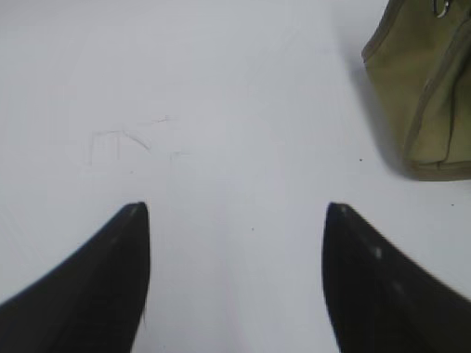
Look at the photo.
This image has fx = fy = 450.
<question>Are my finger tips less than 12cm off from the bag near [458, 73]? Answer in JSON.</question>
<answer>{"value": false}</answer>
